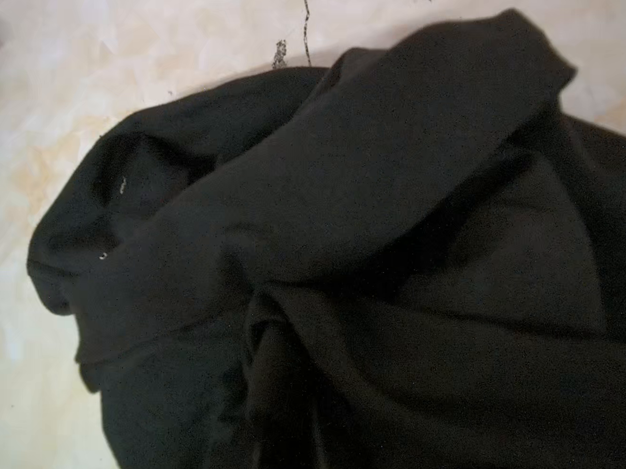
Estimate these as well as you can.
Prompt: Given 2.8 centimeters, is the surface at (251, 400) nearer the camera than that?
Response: No

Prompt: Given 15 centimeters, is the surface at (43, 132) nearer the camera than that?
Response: No

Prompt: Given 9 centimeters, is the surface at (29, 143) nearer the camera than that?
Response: No

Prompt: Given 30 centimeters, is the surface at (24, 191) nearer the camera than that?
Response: Yes

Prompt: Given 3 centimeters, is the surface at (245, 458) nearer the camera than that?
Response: No

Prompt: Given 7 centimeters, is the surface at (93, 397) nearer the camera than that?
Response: No

